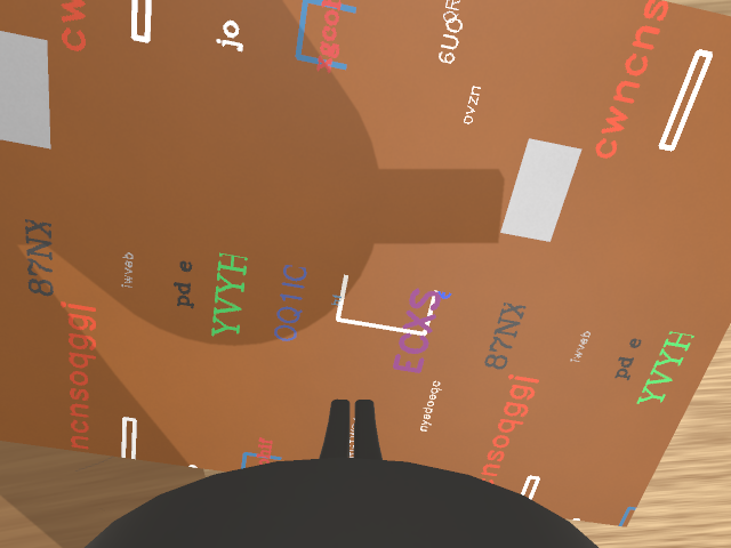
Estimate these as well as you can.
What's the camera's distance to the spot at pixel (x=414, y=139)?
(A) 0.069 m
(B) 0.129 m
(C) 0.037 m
(B)
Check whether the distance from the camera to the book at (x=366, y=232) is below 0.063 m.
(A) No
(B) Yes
(A)
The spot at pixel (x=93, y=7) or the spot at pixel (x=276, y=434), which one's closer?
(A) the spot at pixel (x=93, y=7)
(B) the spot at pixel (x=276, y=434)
(A)
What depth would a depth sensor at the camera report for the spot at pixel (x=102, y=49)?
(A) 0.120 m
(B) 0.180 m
(A)
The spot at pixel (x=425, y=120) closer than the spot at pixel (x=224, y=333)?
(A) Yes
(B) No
(A)
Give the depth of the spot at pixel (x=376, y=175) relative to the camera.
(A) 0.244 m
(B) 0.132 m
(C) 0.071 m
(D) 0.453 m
(B)
